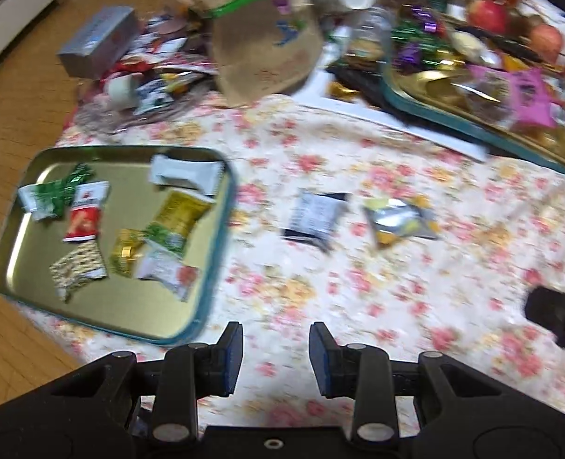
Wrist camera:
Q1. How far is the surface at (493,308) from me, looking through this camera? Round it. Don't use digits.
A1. eleven inches

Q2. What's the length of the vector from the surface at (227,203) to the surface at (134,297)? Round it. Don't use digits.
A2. five inches

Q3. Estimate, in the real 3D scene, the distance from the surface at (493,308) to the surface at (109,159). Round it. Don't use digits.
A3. eighteen inches

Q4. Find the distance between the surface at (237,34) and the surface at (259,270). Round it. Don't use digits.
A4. ten inches

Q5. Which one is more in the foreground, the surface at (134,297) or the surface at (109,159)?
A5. the surface at (134,297)

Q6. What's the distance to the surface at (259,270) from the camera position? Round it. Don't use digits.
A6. thirteen inches

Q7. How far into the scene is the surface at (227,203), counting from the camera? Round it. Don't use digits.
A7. thirteen inches

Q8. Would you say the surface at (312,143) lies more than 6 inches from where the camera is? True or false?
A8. true

